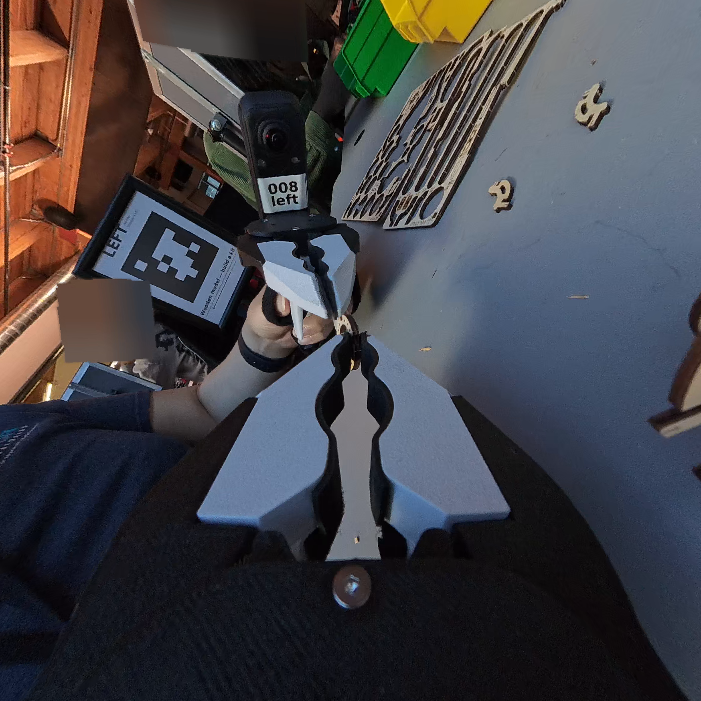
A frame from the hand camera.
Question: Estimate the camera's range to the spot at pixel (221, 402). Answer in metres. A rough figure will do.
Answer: 0.42m or so.

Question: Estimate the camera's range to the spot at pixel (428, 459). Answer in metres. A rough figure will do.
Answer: 0.07m or so.

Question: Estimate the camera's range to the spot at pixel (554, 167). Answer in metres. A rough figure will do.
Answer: 0.16m or so.

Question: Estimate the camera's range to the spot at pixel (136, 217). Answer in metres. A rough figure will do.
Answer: 0.72m or so.

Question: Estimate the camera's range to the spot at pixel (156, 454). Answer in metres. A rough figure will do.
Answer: 0.34m or so.

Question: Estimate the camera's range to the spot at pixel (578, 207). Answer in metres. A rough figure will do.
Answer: 0.14m or so.

